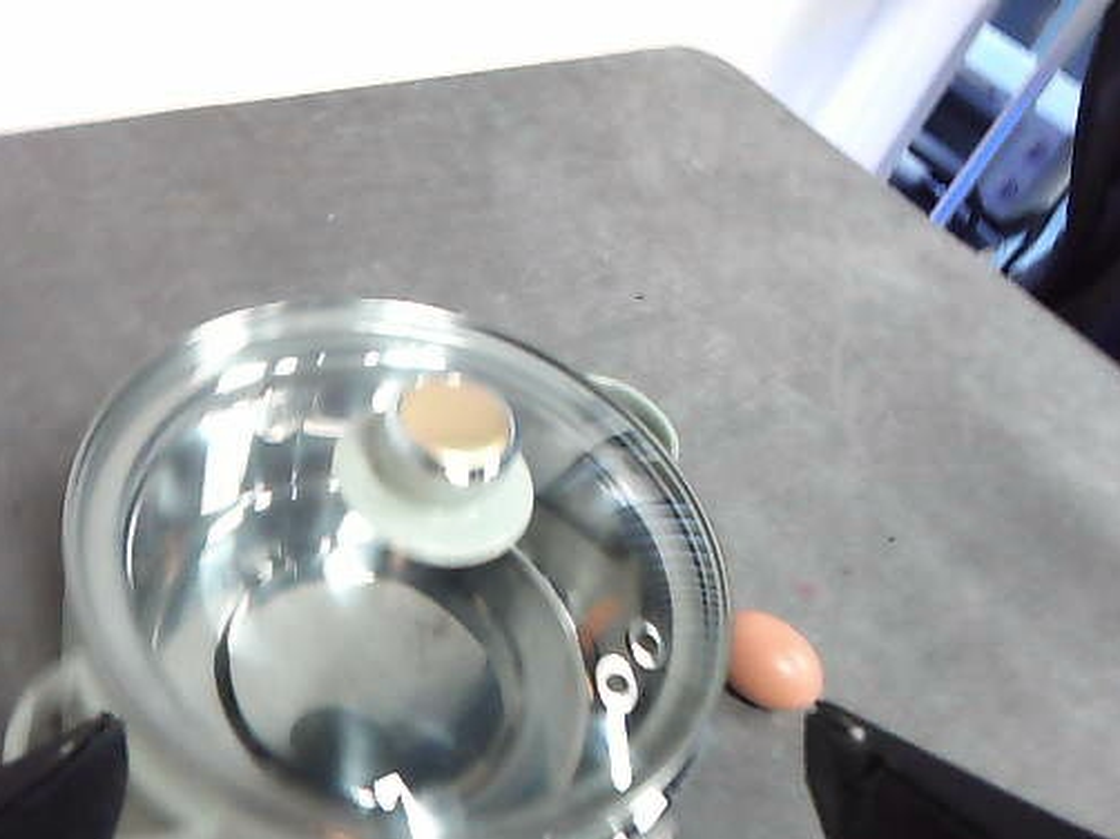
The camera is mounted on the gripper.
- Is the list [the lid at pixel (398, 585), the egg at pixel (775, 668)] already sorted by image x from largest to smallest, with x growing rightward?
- No.
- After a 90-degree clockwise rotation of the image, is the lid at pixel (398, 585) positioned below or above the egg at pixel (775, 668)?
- Above.
